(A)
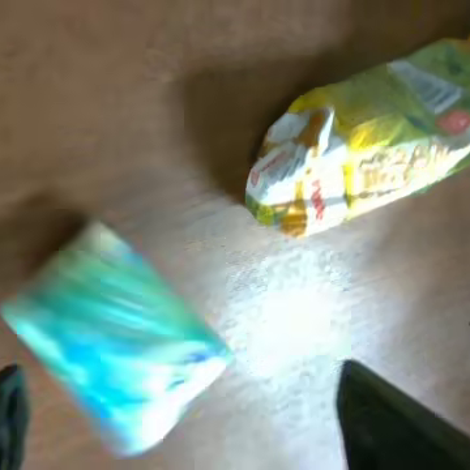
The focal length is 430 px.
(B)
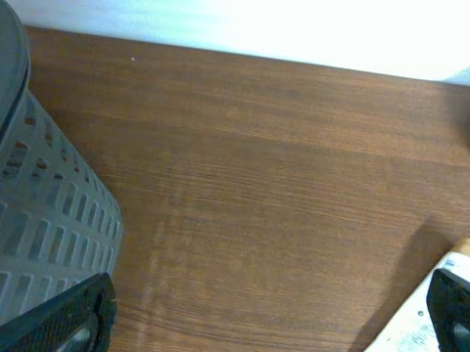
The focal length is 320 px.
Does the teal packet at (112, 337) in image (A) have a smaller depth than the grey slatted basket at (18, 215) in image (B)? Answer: Yep.
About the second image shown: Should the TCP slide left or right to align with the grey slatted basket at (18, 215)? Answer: Left.
